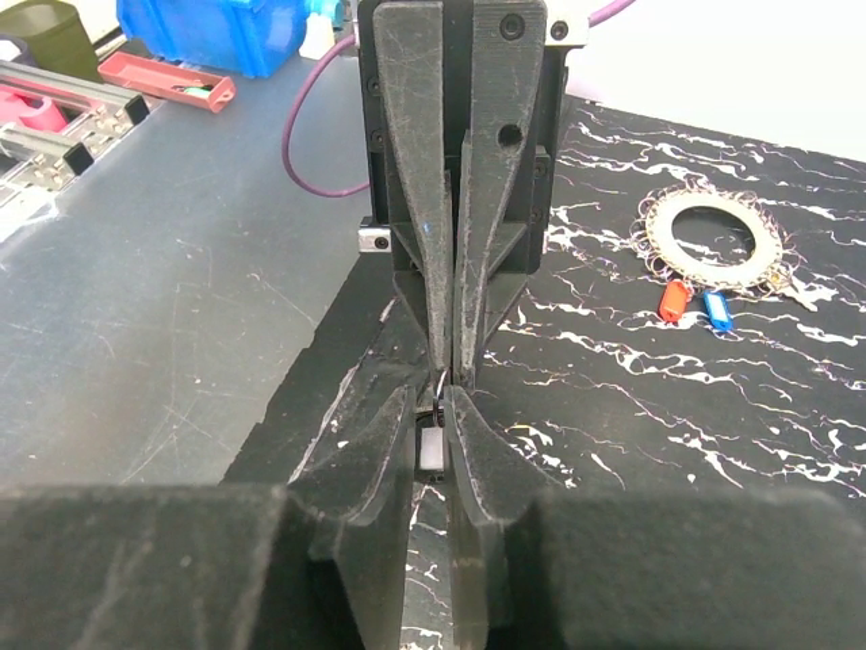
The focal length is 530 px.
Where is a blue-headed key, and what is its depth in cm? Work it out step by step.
Pixel: (717, 312)
Edge pixels: (712, 292), (724, 332)
Size in the image = √((724 - 712)² + (332 - 292)²) = 42 px
Actual size ≈ 4.2 cm
Depth = focal length · actual size / size in the image = 530 · 4.2 / 42 = 53.0 cm
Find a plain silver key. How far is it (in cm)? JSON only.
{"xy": [797, 287], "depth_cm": 52.8}
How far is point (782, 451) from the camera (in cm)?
43.2
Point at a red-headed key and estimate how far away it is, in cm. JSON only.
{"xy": [673, 299], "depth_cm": 51.5}
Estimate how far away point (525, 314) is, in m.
0.513
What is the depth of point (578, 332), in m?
0.501
